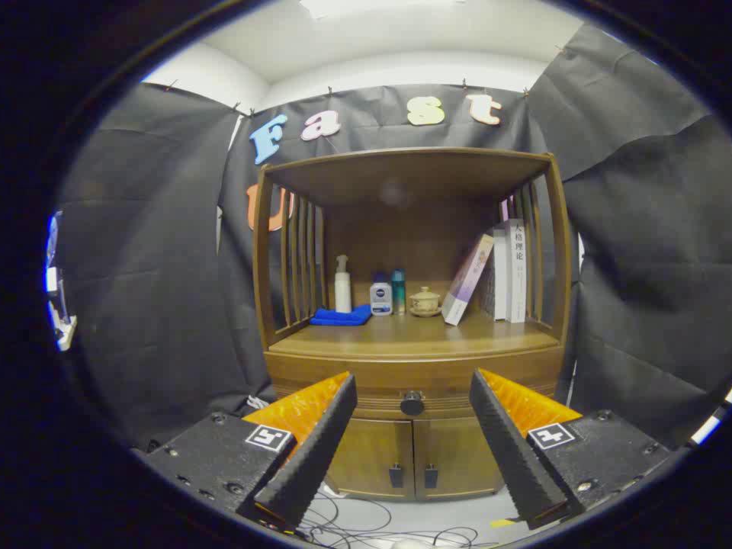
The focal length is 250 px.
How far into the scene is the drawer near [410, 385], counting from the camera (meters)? It's about 0.357 meters away.
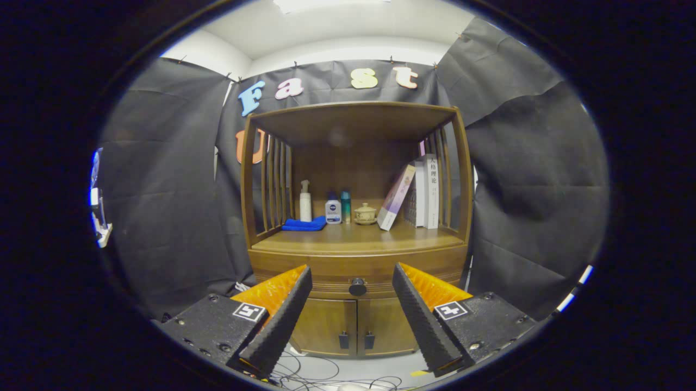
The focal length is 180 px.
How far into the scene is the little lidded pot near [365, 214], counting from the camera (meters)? It's about 0.628 meters away.
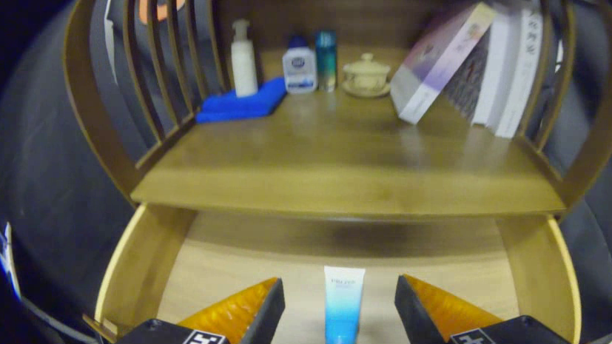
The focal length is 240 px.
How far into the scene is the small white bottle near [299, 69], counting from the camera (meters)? It's about 0.399 meters away.
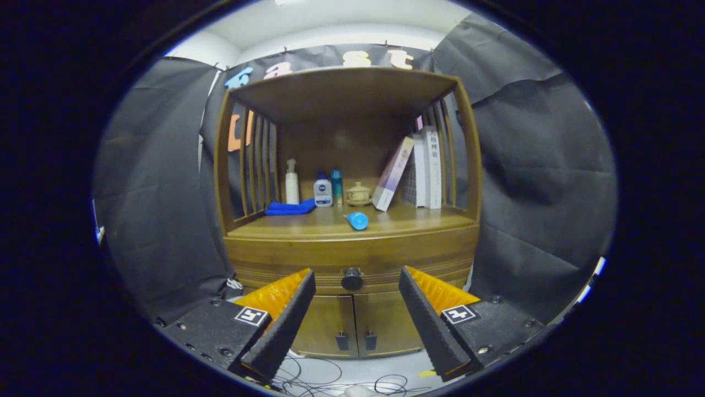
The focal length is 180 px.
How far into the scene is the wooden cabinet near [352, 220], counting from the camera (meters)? It's about 0.322 meters away.
